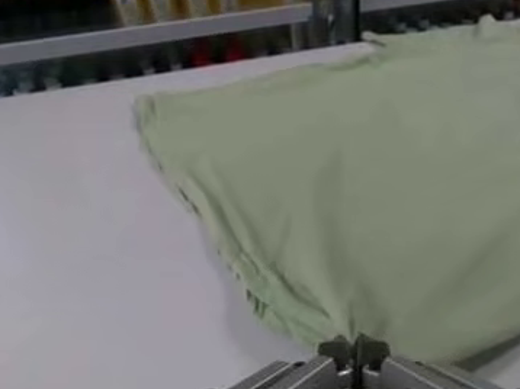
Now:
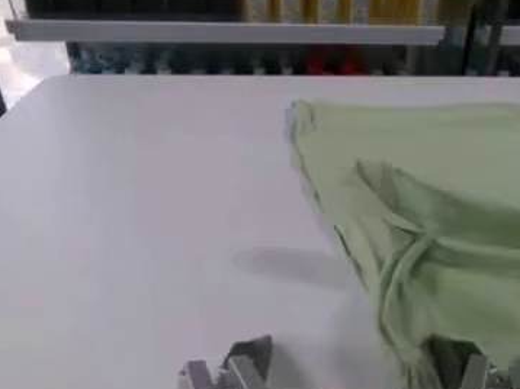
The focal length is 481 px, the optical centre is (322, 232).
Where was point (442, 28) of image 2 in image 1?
[309, 4]
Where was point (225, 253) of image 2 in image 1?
[88, 231]
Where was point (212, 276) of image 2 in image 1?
[77, 250]
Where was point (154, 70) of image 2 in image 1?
[44, 87]
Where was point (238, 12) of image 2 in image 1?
[113, 19]
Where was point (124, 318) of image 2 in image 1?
[6, 292]
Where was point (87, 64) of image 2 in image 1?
out of view
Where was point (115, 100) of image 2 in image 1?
out of view
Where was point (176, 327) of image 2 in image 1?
[48, 290]
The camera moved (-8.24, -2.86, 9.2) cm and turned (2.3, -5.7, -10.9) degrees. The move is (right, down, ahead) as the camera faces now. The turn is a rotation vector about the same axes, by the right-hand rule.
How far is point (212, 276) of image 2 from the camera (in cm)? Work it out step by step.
Same point in image 1: (77, 250)
Lens distortion: small
Without the rotation = (77, 250) rotated by (-2.3, 5.7, 10.9) degrees = (133, 228)
Parallax in x = 133 - 212 = -79 px
Pixels from centre = 133 - 322 = -189 px
Depth = (focal length * move right - pixels from centre * move ahead) / parallax = (481 * (-8.24) - (-189) * 9.2) / (-79) = (-3963.44 - (-1738.8)) / (-79) = -2224.64 / (-79) = 28.2 cm
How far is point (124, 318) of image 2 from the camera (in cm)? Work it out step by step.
Same point in image 1: (6, 292)
Lens distortion: small
Without the rotation = (6, 292) rotated by (-2.3, 5.7, 10.9) degrees = (62, 254)
Parallax in y = 254 - 318 = -64 px
Pixels from centre = 254 - 232 = 22 px
Depth = (focal length * move down - pixels from centre * move ahead) / parallax = (481 * (-2.86) - 22 * 9.2) / (-64) = (-1375.66 - 202.4) / (-64) = -1578.06 / (-64) = 24.7 cm
